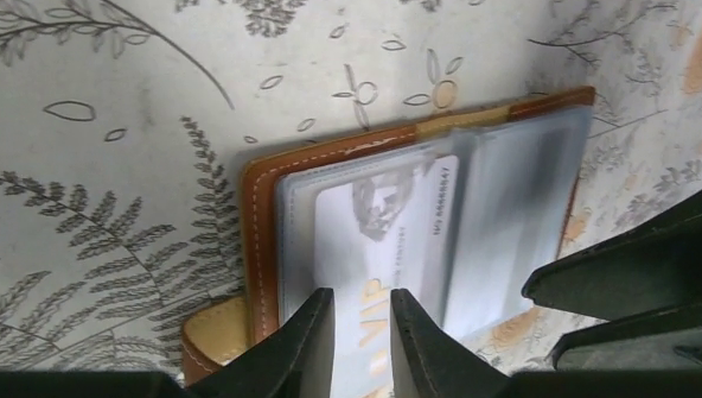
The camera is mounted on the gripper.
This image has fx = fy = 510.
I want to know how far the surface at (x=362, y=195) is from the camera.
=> 0.144 m.
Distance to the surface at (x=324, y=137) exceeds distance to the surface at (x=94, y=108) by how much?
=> 0.036 m.
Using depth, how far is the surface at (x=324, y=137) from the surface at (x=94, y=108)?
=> 0.057 m.
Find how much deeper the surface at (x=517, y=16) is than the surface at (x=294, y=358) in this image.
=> 0.078 m.
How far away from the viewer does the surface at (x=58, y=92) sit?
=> 0.100 m.
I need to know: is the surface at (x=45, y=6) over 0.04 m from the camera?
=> Yes.
